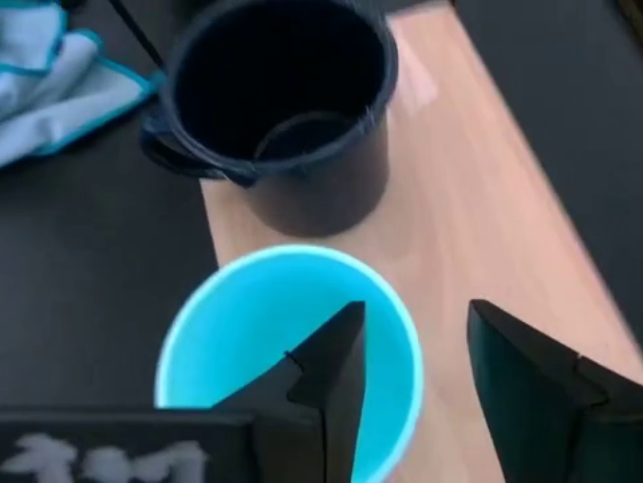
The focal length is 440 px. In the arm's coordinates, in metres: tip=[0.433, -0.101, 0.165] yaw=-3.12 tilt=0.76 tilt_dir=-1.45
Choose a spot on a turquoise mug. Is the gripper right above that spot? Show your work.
Turquoise mug: pixel (272, 295)
Spot straight below the gripper: (417, 340)
Error right in the image ~ -0.053 m
Error up in the image ~ 0.019 m
Image right, in the arm's axes = (cos(yaw), sin(yaw)) = (cos(-3.12), sin(-3.12)) = (-1.000, -0.022)
Image up, in the arm's axes = (-sin(yaw), cos(yaw)) = (0.022, -1.000)
Move = error right * image right + error up * image up = -0.053 * (-1.000, -0.022) + 0.019 * (0.022, -1.000) = (0.053, -0.018) m
Goal = tip + move = (0.433, -0.101) + (0.053, -0.018) = (0.486, -0.119) m
Distance to move = sqrt(0.053**2 + (-0.018)**2) = 0.056 m
Lined up (within 0.02 m)? 0.056 >= 0.02, so no
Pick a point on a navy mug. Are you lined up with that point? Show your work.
Navy mug: pixel (267, 121)
Spot straight below the gripper: (417, 340)
Error right in the image ~ -0.086 m
Error up in the image ~ 0.146 m
Image right, in the arm's axes = (cos(yaw), sin(yaw)) = (cos(-3.12), sin(-3.12)) = (-1.000, -0.022)
Image up, in the arm's axes = (-sin(yaw), cos(yaw)) = (0.022, -1.000)
Move = error right * image right + error up * image up = -0.086 * (-1.000, -0.022) + 0.146 * (0.022, -1.000) = (0.089, -0.144) m
Goal = tip + move = (0.433, -0.101) + (0.089, -0.144) = (0.522, -0.245) m
Distance to move = sqrt(0.089**2 + (-0.144)**2) = 0.169 m
Lined up (within 0.02 m)? 0.169 >= 0.02, so no
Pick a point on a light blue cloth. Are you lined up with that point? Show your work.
Light blue cloth: pixel (34, 87)
Spot straight below the gripper: (417, 340)
Error right in the image ~ -0.286 m
Error up in the image ~ 0.213 m
Image right, in the arm's axes = (cos(yaw), sin(yaw)) = (cos(-3.12), sin(-3.12)) = (-1.000, -0.022)
Image up, in the arm's axes = (-sin(yaw), cos(yaw)) = (0.022, -1.000)
Move = error right * image right + error up * image up = -0.286 * (-1.000, -0.022) + 0.213 * (0.022, -1.000) = (0.291, -0.207) m
Goal = tip + move = (0.433, -0.101) + (0.291, -0.207) = (0.724, -0.308) m
Distance to move = sqrt(0.291**2 + (-0.207)**2) = 0.357 m
Lined up (within 0.02 m)? 0.357 >= 0.02, so no
